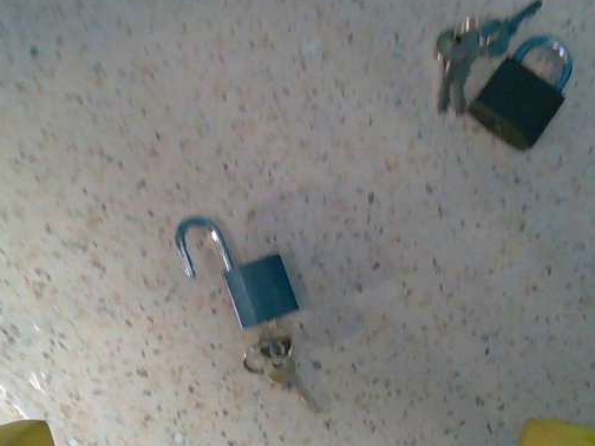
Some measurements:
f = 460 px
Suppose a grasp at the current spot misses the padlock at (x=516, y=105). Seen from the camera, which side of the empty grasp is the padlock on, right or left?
Right

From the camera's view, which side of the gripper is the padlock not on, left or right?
Left

